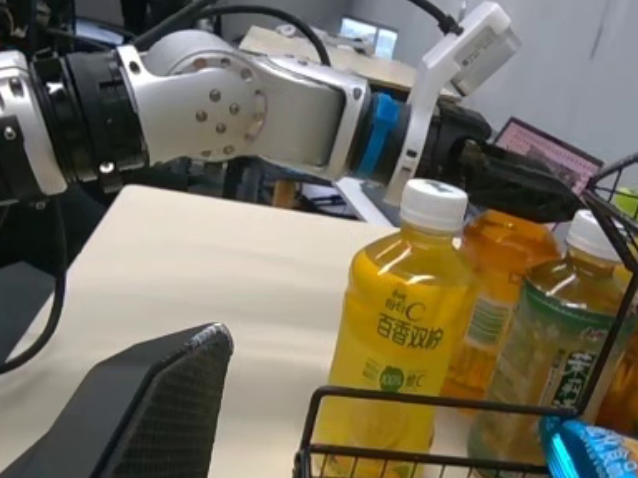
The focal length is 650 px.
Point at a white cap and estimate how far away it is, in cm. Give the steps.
Location: (431, 204)
Opposite edges: (403, 200), (465, 211)
Apparent size = √((465 - 403)² + (211 - 200)²) = 63 px
Real size ≈ 2.9 cm
Distance from the camera = focal length · real size / apparent size = 650 · 2.9 / 63 = 29.9 cm
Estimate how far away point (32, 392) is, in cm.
34.6
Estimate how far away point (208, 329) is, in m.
0.094
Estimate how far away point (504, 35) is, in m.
0.366
